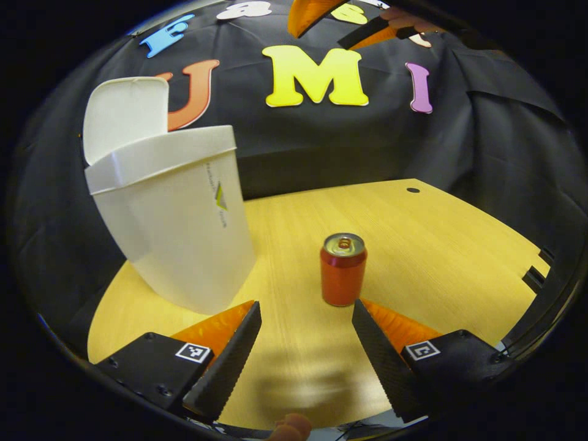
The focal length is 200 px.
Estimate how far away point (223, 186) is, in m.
0.256
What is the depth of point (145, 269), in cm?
21.7
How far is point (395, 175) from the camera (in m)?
0.713
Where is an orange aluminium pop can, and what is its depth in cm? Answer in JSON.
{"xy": [344, 253], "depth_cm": 22.9}
